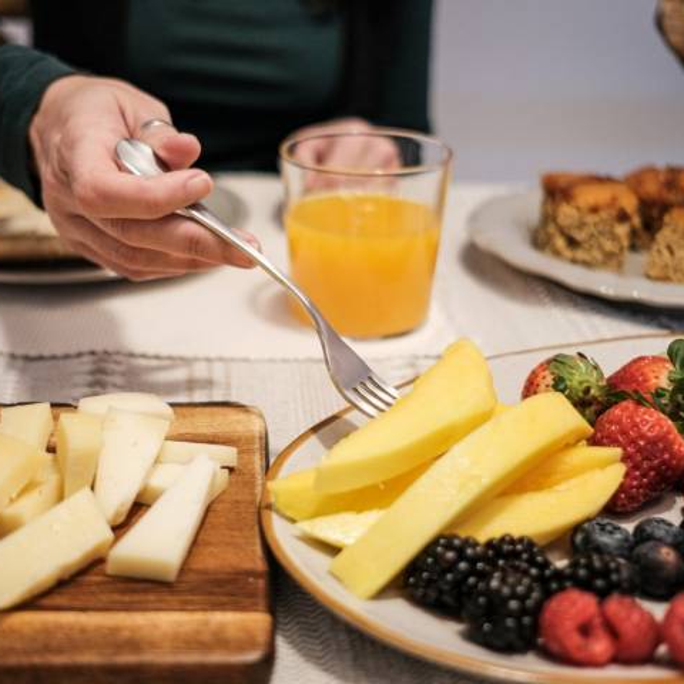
quick q: the fork under 30cm from the cam? (yes/no)
No
quick q: the glass of orange juice under 50cm from the cam? (yes/no)
No
quick q: the point at x=361, y=277 under 34cm from the cam? (yes/no)
No
quick q: the point at x=204, y=70 under 160cm from the cam? (yes/no)
Yes
quick q: the point at x=523, y=572 under 100cm from the cam? (yes/no)
Yes
quick q: the point at x=515, y=322 under 100cm from the cam? (yes/no)
Yes
